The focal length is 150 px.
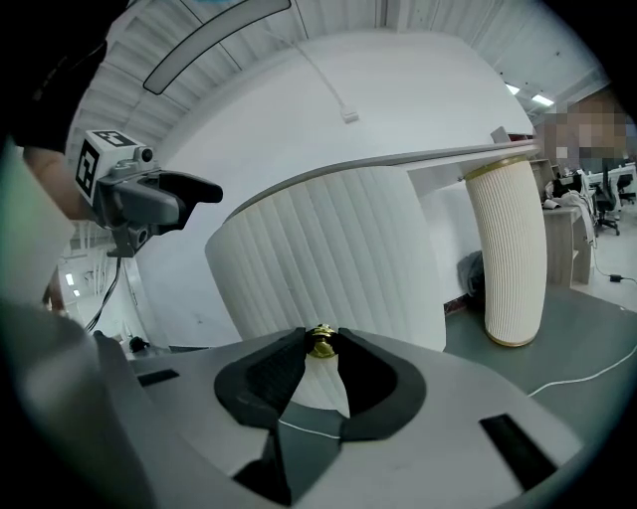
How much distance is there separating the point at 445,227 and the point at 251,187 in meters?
1.202

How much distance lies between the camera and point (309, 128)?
76.3 cm

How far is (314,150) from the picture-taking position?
775 mm

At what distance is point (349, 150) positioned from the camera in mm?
742

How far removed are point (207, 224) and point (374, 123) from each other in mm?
1321

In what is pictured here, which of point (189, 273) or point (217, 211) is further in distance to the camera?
point (189, 273)

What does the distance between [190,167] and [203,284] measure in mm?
1029

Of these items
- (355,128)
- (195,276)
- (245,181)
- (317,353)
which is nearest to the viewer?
(317,353)

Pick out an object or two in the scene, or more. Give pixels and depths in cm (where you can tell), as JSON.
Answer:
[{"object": "small brass knob", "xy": [320, 340], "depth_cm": 10.6}, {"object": "drawer", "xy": [318, 254]}]

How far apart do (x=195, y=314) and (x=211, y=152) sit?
1.426 meters

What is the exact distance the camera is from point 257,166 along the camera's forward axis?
0.847 meters

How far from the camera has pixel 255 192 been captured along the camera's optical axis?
34.18 inches

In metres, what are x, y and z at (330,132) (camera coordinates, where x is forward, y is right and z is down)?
(0.745, 0.060, -0.717)

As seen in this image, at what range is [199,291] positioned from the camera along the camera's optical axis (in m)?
1.060

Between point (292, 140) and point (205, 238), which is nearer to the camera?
point (292, 140)

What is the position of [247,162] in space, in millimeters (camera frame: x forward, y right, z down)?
(856, -491, -613)

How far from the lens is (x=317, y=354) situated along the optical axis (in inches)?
4.16

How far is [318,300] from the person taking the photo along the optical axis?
115mm
